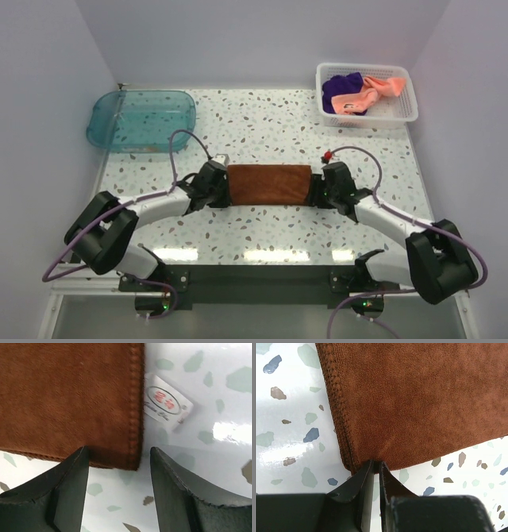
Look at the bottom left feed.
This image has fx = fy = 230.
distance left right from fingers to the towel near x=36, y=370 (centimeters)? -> Left: 6 centimeters
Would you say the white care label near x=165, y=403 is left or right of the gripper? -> Right
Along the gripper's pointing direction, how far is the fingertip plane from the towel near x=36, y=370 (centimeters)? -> Approx. 4 centimeters
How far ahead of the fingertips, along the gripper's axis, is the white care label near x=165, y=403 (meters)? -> Approx. 0.02 meters
